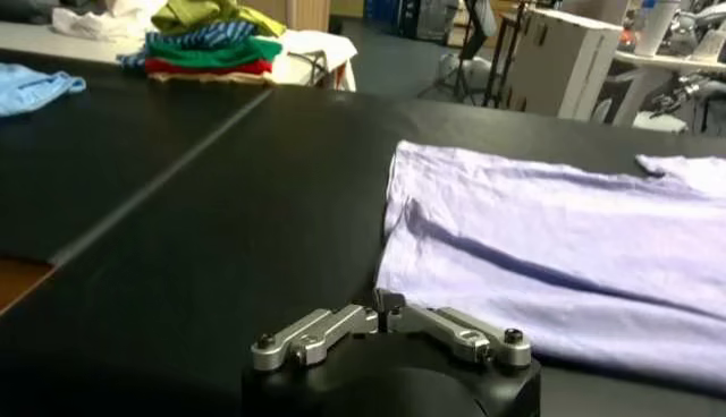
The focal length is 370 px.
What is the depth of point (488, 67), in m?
3.524
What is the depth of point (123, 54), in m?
0.729
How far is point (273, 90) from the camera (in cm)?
65.8
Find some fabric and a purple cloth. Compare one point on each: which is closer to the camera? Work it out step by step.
Fabric: pixel (183, 16), depth ≈ 69.1 cm
Purple cloth: pixel (573, 254), depth ≈ 32.6 cm
Depths: 32.6 < 69.1
Answer: purple cloth
